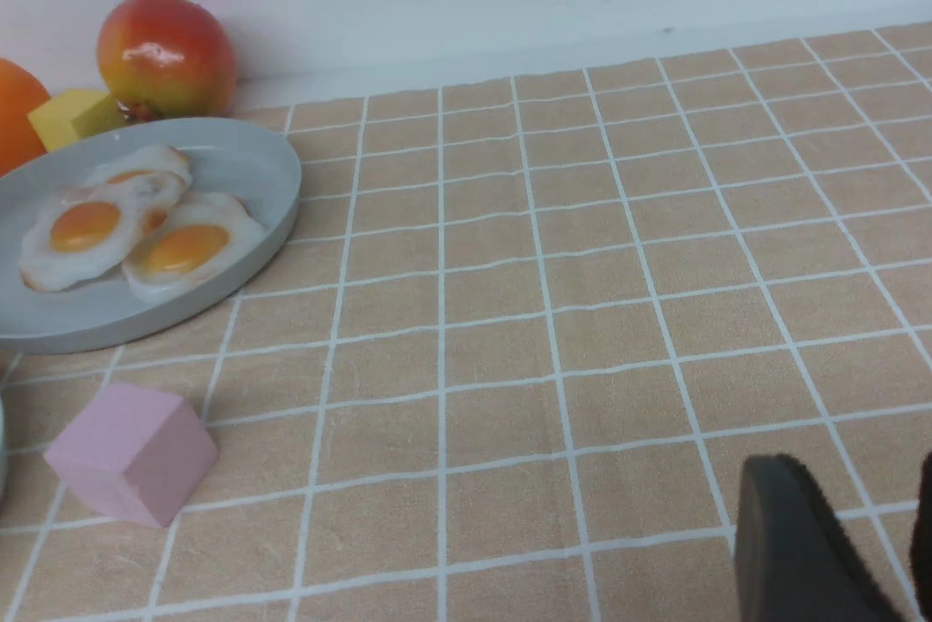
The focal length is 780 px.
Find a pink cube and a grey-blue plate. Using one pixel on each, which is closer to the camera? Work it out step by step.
Pink cube: at (130, 453), depth ≈ 26.3 cm
Grey-blue plate: at (242, 163), depth ≈ 45.1 cm
Comparison: 26.3 < 45.1
Closer: pink cube
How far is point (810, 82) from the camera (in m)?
0.48
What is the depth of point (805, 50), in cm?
50.7
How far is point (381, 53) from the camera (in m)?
0.55
